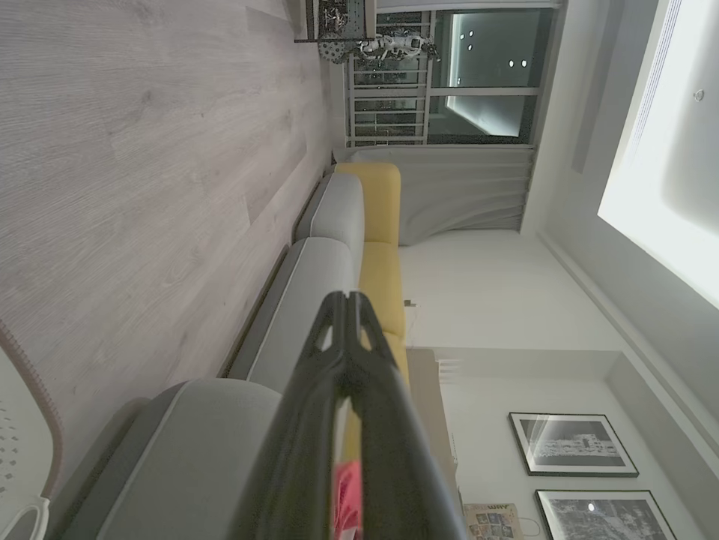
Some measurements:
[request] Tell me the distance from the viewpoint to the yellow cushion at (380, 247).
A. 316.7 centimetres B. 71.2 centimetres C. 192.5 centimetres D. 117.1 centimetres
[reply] A
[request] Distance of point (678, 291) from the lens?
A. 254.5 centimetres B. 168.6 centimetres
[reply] A
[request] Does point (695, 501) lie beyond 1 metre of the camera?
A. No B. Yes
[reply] B
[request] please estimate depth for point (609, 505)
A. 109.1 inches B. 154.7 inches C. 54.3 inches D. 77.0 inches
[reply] D
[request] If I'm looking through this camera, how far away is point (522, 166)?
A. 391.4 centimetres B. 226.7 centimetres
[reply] A
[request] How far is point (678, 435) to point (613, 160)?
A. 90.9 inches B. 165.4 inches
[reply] A
